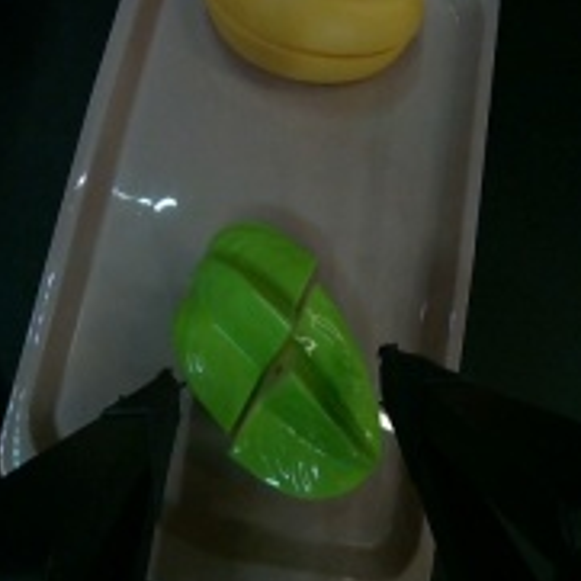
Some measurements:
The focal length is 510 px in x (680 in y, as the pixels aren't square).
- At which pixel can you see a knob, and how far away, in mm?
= knob not visible
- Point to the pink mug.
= not in the image
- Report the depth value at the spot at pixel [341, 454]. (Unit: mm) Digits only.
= 161
